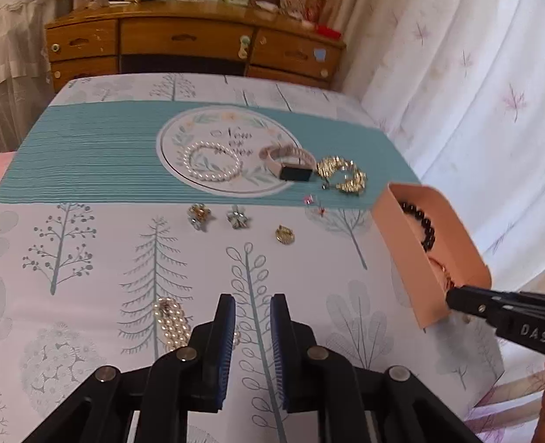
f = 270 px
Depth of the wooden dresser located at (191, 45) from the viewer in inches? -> Roughly 31.4 inches from the viewpoint.
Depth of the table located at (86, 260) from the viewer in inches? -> Roughly 8.0 inches from the viewpoint.
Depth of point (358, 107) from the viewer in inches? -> Roughly 22.9 inches from the viewpoint.
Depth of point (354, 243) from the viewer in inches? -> Roughly 11.9 inches from the viewpoint.
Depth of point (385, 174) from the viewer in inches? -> Roughly 16.5 inches from the viewpoint.
